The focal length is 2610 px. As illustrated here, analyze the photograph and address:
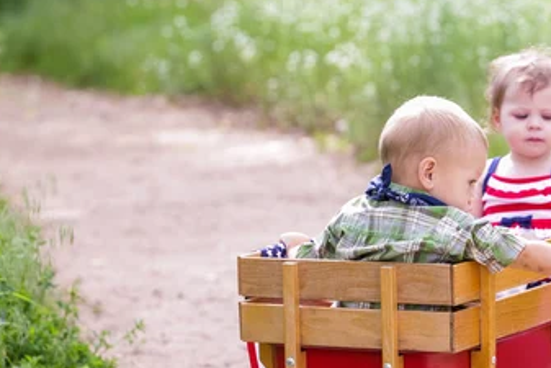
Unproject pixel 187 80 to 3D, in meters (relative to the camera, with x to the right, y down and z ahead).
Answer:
(-0.96, -1.12, 28.47)

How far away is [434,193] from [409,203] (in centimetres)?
10

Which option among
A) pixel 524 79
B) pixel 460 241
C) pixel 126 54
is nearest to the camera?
pixel 460 241

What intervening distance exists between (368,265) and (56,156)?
15954 mm

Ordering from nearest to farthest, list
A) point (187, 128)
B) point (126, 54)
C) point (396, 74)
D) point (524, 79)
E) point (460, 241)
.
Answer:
point (460, 241), point (524, 79), point (396, 74), point (187, 128), point (126, 54)

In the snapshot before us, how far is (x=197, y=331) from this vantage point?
1284 cm

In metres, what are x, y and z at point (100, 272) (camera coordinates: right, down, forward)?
(-1.01, 0.51, 14.99)

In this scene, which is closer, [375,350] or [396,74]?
[375,350]

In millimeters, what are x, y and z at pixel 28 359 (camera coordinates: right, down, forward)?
(-873, 619, 9228)

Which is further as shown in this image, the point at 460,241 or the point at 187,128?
the point at 187,128

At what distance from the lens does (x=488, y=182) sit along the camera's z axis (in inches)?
360

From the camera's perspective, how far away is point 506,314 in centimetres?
741

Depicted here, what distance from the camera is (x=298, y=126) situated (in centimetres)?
2473

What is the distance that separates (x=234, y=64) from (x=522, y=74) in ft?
61.1

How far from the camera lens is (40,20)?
1377 inches

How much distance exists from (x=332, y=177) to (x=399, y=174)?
12.5m

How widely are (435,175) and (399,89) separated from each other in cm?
1237

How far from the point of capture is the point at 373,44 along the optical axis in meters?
21.8

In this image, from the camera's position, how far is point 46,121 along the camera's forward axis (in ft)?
87.7

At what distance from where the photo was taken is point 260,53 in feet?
87.5

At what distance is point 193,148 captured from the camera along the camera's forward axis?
23409mm

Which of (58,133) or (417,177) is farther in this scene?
(58,133)

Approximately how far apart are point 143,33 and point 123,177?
34.1 feet
